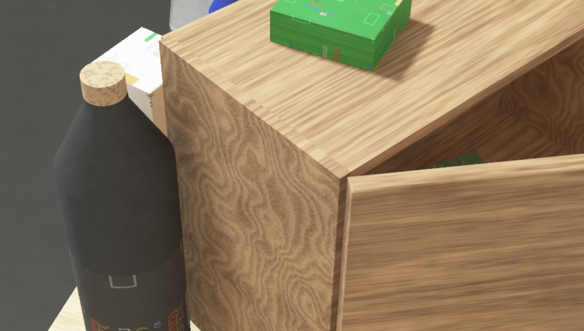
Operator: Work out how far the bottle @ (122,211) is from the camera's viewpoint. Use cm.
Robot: 68.8 cm
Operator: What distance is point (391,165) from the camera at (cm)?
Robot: 102.0 cm
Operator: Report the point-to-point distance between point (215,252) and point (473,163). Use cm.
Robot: 34.2 cm
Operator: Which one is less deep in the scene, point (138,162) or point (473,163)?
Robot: Point (138,162)
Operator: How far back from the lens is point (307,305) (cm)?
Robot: 70.4 cm
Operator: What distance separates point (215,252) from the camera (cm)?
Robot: 78.5 cm
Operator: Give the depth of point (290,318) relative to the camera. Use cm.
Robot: 73.4 cm
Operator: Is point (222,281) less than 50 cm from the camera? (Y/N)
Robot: N
